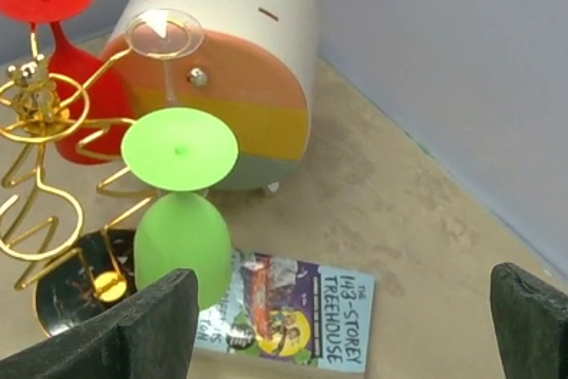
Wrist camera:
Input: Which way would you flick the book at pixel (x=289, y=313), right or left from the camera's view, to shrink its gap to the disc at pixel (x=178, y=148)?
A. right
B. left
Output: B
Input: To stretch a string straight from the camera to one object, which needs the longer string, the disc or the white cylinder at pixel (x=251, y=72)?
A. the disc
B. the white cylinder
Output: B
Input: A robot must reject the incorrect claim about distance to the camera. Which does it reject: the white cylinder at pixel (x=251, y=72) is nearer or the disc is nearer?
A. the disc is nearer
B. the white cylinder is nearer
Output: B
Input: If the book were stacked directly on top of the disc, which way would the book have to shift sideways in the image: right or left?
A. left
B. right
Output: A
